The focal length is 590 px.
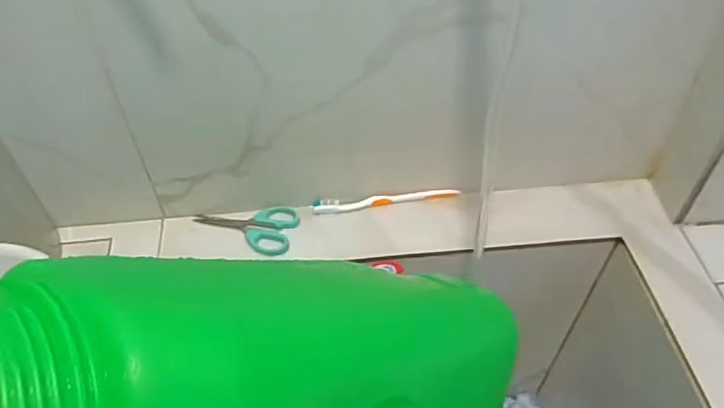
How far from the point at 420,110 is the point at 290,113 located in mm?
140

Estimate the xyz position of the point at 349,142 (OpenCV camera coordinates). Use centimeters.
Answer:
(-1.4, -6.8, 65.3)

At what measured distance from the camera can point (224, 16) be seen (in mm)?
519

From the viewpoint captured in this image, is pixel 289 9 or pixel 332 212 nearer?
pixel 289 9

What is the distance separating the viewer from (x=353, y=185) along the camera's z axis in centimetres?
69.8

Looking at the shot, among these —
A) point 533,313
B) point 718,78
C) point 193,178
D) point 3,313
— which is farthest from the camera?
point 533,313

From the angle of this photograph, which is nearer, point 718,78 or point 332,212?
point 718,78

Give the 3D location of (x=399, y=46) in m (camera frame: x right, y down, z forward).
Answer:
(0.036, -0.152, 0.569)

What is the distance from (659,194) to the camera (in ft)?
2.300

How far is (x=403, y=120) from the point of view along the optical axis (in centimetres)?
63.9

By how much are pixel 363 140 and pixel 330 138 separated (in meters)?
0.037

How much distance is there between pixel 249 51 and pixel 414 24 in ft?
0.513

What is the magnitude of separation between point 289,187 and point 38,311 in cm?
45.7

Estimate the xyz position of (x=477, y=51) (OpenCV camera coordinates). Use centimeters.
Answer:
(11.7, -15.5, 59.9)

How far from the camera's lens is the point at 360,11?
529 millimetres

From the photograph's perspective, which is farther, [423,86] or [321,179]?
[321,179]

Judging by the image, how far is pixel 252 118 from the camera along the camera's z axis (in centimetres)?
61.0

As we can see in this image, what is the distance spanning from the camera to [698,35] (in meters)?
0.592

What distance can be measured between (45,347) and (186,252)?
0.450 metres

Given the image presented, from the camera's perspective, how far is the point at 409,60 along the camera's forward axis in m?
0.586

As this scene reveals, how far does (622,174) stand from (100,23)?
0.606 m

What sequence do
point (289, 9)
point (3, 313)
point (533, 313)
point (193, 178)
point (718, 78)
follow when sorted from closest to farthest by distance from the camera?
point (3, 313), point (289, 9), point (718, 78), point (193, 178), point (533, 313)

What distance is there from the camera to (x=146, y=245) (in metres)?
0.678
